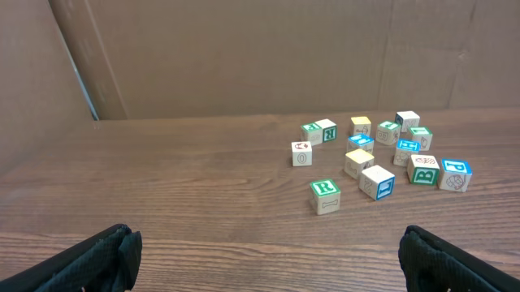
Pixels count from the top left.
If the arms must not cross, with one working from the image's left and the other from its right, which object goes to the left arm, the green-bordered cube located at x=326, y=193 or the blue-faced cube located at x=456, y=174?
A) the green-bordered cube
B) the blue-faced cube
A
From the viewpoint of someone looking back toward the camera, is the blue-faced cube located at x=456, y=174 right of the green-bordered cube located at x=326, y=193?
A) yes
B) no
B
